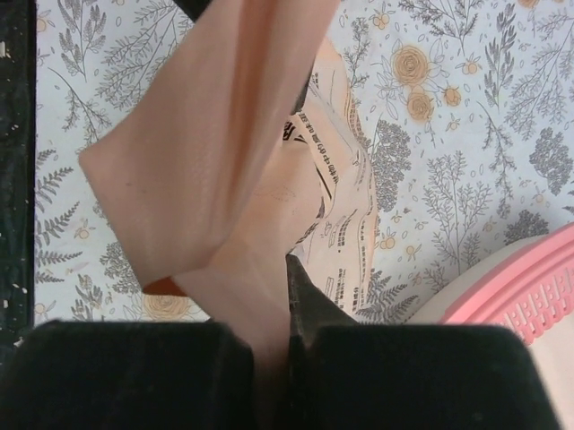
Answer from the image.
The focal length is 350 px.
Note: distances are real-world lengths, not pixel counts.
Next, the distance between point (505, 203) and point (365, 40). No need to be exact.
=> 0.23 meters
Pick the nearer of point (365, 40) and point (164, 358).
=> point (164, 358)
Estimate how far from the lens point (362, 59) is. No need to be exact.
=> 0.34 meters
What is the direct line distance between point (113, 301) and point (362, 59)? No need to be exact.
=> 0.32 meters
Compared with point (113, 301), is point (505, 203) farther from the camera?
=> yep
